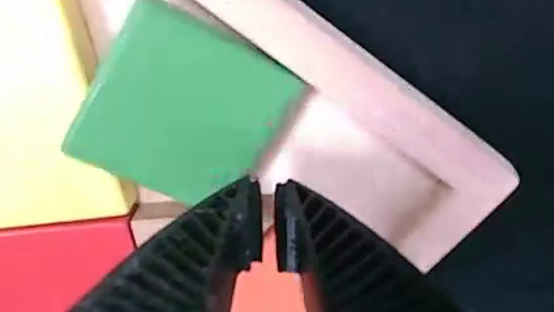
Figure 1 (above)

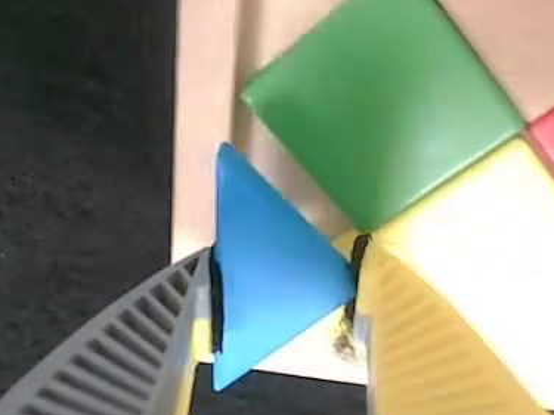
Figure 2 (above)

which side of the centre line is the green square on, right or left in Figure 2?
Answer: right
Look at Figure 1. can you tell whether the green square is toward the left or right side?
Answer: left
